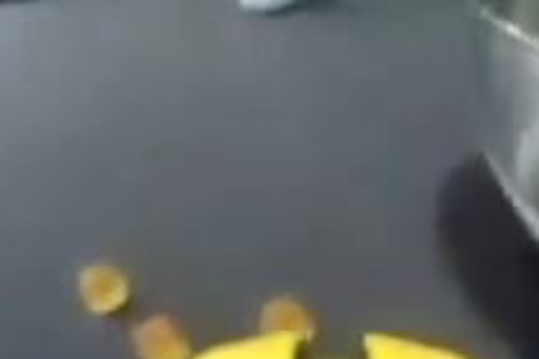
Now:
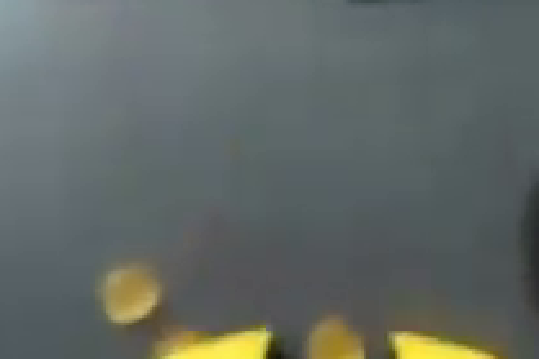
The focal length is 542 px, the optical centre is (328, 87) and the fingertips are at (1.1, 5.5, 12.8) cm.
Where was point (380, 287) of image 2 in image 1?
[316, 275]
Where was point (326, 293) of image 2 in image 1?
[269, 281]
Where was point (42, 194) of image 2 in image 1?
[4, 206]
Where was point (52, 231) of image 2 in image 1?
[20, 238]
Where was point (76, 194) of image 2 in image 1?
[36, 204]
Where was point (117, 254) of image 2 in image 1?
[82, 257]
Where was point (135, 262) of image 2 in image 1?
[100, 261]
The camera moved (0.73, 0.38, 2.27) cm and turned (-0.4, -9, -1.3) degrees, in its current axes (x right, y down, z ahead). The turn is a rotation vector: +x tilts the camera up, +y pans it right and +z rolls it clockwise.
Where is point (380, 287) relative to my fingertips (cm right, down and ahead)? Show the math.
Match in image 1: (316, 275)
Lens distortion: too large to triangulate
Estimated depth ≈ 14.9 cm
Right of the camera ≈ 1.5 cm
Down from the camera ≈ 5.8 cm
Offset = (right, down, depth) − fingertips = (1.5, 5.8, 14.9) − (1.1, 5.5, 12.8) = (0.4, 0.3, 2.1) cm
If I closed now, would that point be between the fingertips? no
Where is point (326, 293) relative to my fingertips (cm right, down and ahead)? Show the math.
Match in image 1: (269, 281)
Lens distortion: too large to triangulate
Estimated depth ≈ 14.7 cm
Right of the camera ≈ -0.1 cm
Down from the camera ≈ 5.9 cm
Offset = (right, down, depth) − fingertips = (-0.1, 5.9, 14.7) − (1.1, 5.5, 12.8) = (-1.2, 0.4, 1.9) cm
If I closed now, would that point be between the fingertips? no
